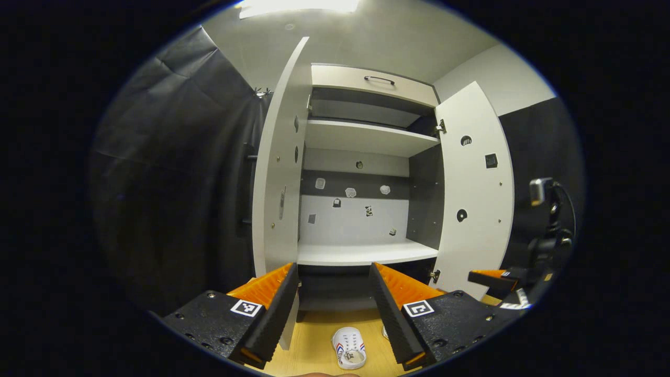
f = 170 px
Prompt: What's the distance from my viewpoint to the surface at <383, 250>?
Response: ~50.6 centimeters

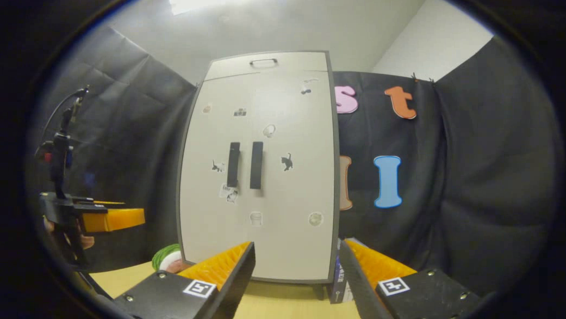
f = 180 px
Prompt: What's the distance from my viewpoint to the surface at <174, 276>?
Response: ~6.2 centimeters

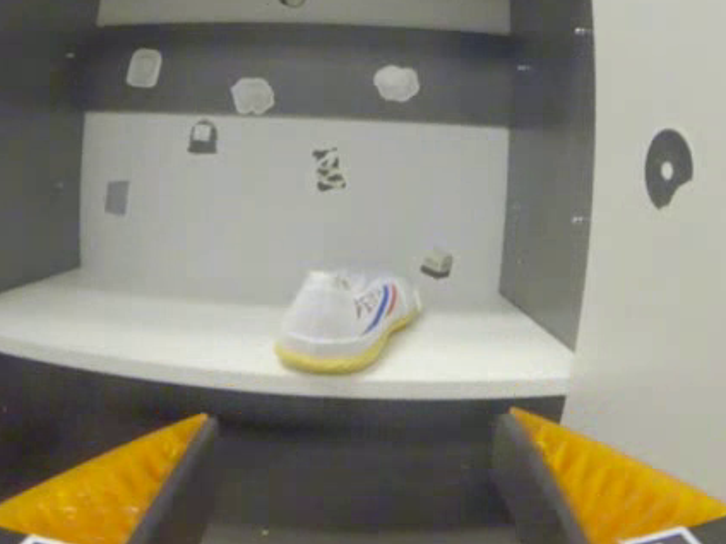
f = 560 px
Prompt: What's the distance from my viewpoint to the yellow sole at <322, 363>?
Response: ~34.7 centimeters

